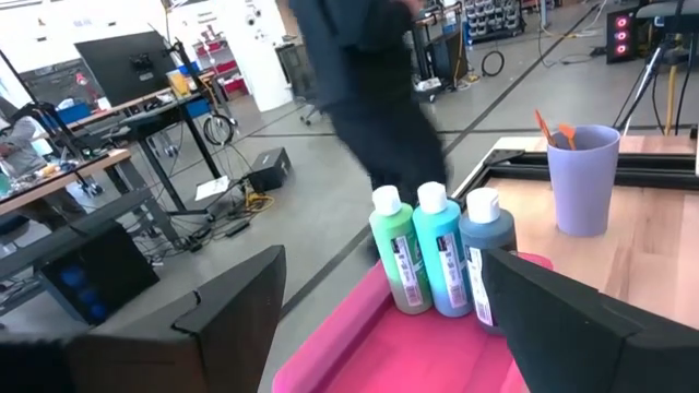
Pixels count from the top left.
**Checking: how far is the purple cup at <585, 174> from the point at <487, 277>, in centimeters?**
39.5 centimeters

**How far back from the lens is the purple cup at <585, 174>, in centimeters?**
41.6 centimeters

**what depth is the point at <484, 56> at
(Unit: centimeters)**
469.7 centimeters

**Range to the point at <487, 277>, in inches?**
4.1 inches

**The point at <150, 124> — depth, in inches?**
106.9 inches

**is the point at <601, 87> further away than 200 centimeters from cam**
yes

